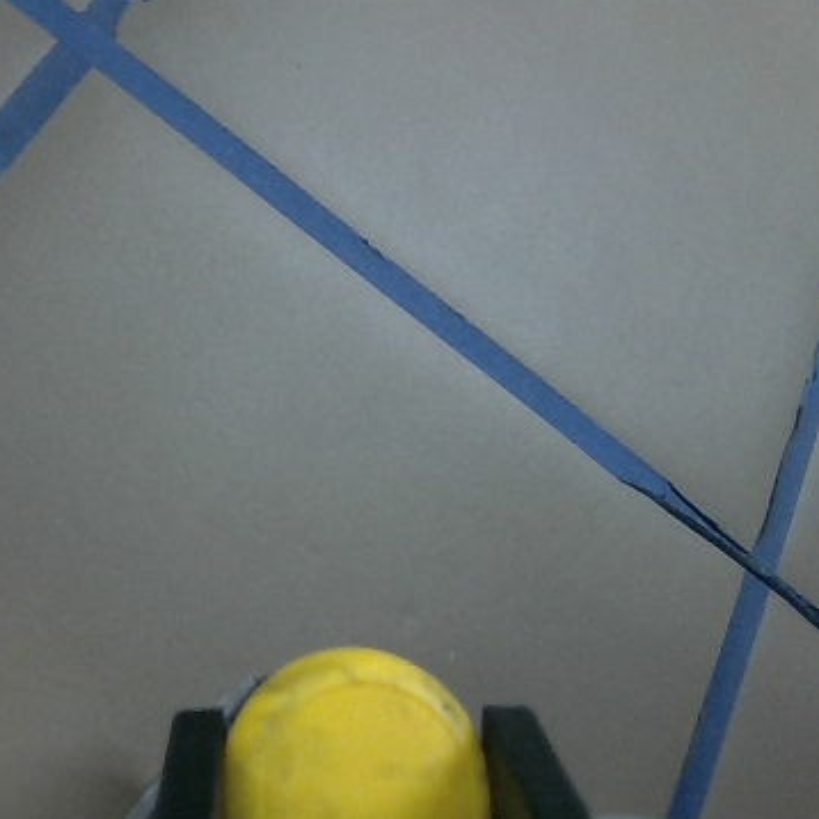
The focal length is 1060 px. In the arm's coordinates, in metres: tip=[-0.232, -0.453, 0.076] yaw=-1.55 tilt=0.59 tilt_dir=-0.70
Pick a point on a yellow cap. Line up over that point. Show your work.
Yellow cap: at (355, 804)
Going straight down, the gripper lands at: (350, 774)
Error right in the image ~ -0.007 m
Error up in the image ~ -0.003 m
Image right, in the arm's axes = (cos(yaw), sin(yaw)) = (cos(-1.55), sin(-1.55)) = (0.021, -1.000)
Image up, in the arm's axes = (-sin(yaw), cos(yaw)) = (1.000, 0.021)
Move = error right * image right + error up * image up = -0.007 * (0.021, -1.000) + (-0.003) * (1.000, 0.021) = (-0.003, 0.007) m
Target = tip + move = (-0.232, -0.453) + (-0.003, 0.007) = (-0.235, -0.446) m
Length of the move = sqrt((-0.003)**2 + 0.007**2) = 0.008 m
Lined up before the move (within 0.02 m)? 0.008 < 0.02, so yes
